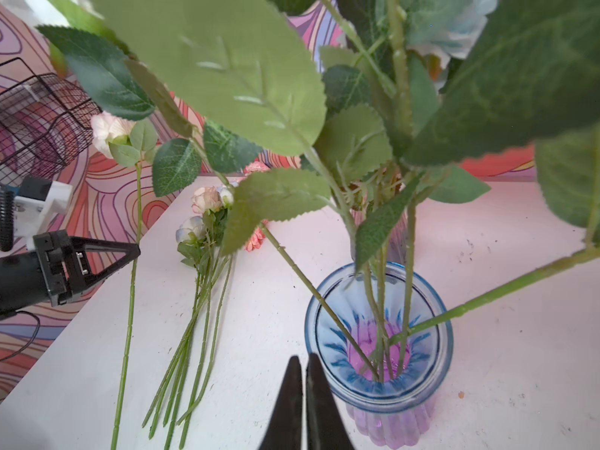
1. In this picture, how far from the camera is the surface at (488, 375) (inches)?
12.4 inches
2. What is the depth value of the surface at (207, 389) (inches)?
15.9 inches
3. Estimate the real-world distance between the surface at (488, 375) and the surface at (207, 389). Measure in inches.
15.8 inches
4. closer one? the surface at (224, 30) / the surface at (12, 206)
the surface at (224, 30)
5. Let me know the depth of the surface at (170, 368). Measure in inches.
17.2 inches
